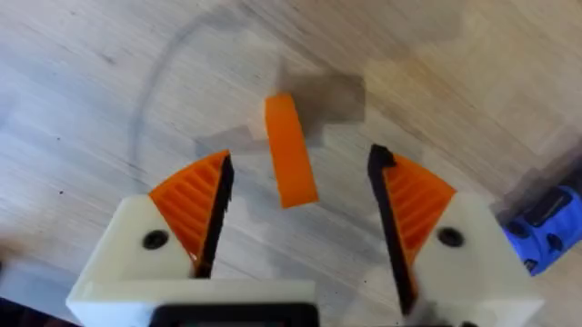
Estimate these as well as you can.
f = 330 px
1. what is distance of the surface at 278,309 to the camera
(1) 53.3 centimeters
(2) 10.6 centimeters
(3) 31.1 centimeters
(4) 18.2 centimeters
(2)
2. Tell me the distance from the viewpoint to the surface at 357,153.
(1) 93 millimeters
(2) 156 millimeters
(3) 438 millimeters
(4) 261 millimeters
(4)
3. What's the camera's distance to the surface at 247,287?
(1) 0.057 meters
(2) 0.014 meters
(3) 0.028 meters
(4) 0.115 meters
(4)
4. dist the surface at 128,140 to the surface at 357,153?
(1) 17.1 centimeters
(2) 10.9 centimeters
(1)
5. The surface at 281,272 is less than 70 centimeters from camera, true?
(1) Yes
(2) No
(1)
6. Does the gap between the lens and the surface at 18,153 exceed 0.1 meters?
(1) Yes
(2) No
(1)
